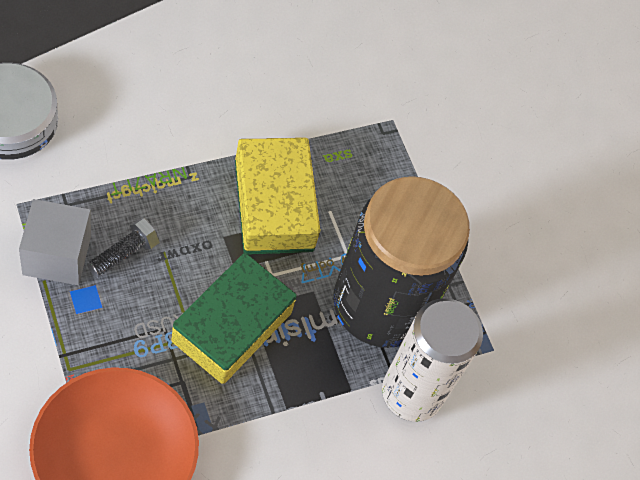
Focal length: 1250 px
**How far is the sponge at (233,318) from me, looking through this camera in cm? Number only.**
102.0

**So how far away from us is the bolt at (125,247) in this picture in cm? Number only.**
105.5

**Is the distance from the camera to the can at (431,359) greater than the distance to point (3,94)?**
Nope.

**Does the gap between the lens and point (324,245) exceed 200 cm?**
Nope.

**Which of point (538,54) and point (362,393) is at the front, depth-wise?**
point (362,393)

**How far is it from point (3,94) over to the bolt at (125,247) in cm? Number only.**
17.7

